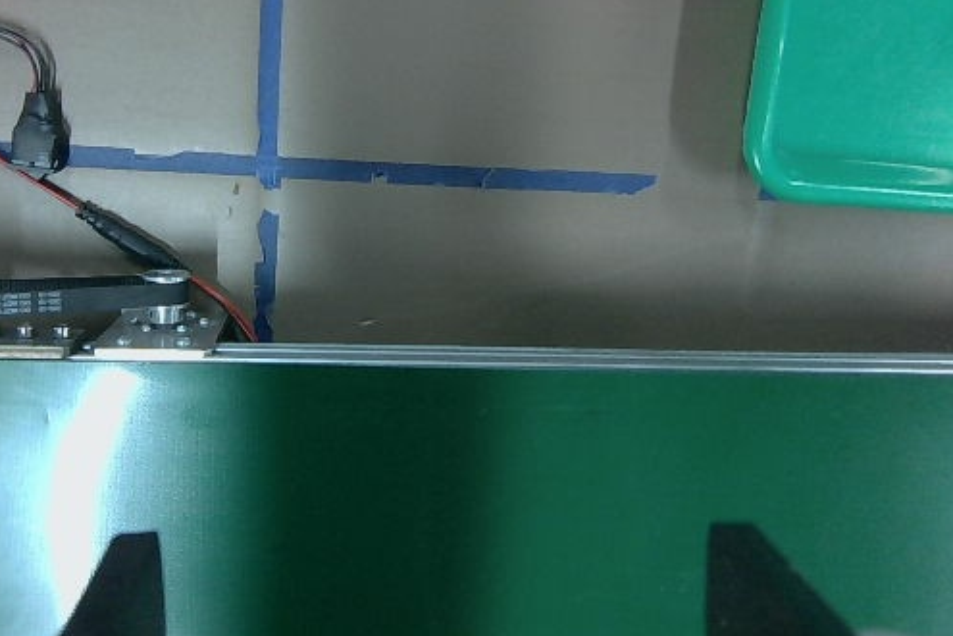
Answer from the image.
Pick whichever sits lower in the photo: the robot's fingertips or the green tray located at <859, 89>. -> the robot's fingertips
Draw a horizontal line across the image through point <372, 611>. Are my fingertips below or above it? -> above
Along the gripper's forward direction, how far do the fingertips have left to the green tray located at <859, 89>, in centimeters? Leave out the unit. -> 28
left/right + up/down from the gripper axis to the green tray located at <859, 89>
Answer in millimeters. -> right 224, up 92
